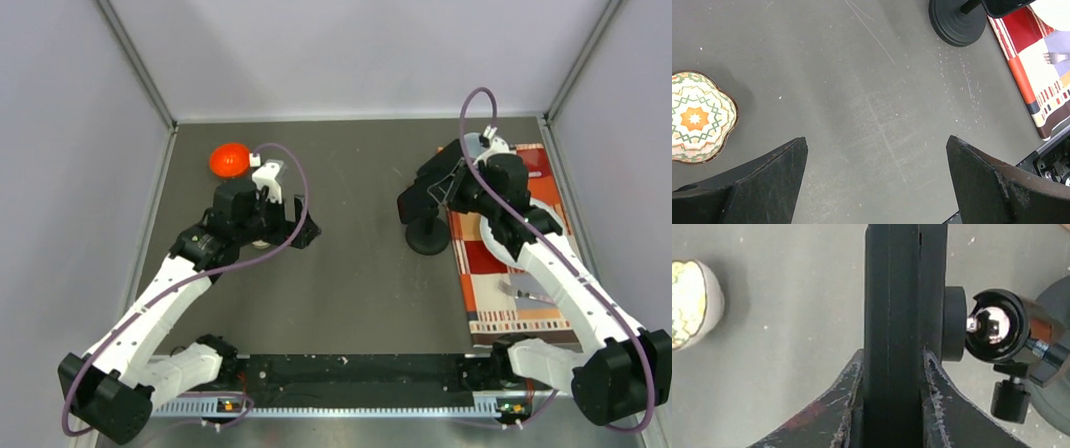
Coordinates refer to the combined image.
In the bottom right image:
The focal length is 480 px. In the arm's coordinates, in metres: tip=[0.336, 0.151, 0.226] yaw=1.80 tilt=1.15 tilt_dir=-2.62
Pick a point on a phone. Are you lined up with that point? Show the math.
Phone: pixel (889, 278)
Where the gripper would land if lowered straight down: (1063, 375)
Offset right in the picture ≈ 0.021 m (as if seen from straight overhead; perspective puts the point's pixel left of the landing spot)
Offset up in the picture ≈ 0.017 m
Picture right, in the arm's axes = (cos(yaw), sin(yaw)) = (cos(1.80), sin(1.80)) = (-0.227, 0.974)
Picture up, in the arm's axes = (-sin(yaw), cos(yaw)) = (-0.974, -0.227)
Move = offset right × picture right + offset up × picture up = 0.021 × (-0.227, 0.974) + 0.017 × (-0.974, -0.227) = (-0.021, 0.017) m
New position = tip + move = (0.336, 0.151) + (-0.021, 0.017) = (0.315, 0.168) m
Distance to move = √((-0.021)² + 0.017²) = 0.027 m
Lined up (within 0.02 m)? 0.027 ≥ 0.02, so no
